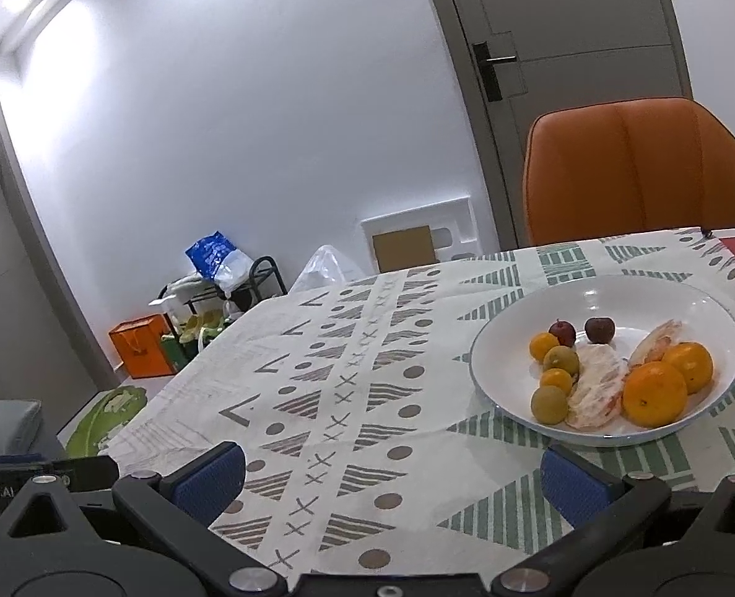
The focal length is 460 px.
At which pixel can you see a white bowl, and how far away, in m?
[594, 299], 0.369 m

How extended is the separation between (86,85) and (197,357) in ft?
7.221

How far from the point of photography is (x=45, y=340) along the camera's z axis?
226.7 cm

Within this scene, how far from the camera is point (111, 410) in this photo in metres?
2.272

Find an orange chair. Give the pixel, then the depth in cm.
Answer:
(644,169), 71.3 cm

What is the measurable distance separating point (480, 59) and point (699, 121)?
3.385ft

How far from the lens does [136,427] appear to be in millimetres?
475

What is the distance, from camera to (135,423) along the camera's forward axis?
48.5cm

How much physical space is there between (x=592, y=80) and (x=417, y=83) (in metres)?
0.652

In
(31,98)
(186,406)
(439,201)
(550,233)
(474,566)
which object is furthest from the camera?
(31,98)

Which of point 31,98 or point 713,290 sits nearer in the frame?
point 713,290

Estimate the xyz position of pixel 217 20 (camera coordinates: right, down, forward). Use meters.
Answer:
(-0.657, -1.212, 1.662)

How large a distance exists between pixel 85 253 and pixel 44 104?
3.181ft

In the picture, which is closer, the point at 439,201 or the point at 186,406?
the point at 186,406

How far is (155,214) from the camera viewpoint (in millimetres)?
2176

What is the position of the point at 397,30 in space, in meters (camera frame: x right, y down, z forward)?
(0.101, -1.013, 1.528)

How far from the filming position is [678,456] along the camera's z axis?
0.222 meters

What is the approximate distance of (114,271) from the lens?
2.417 m

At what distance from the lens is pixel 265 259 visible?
2.056 m
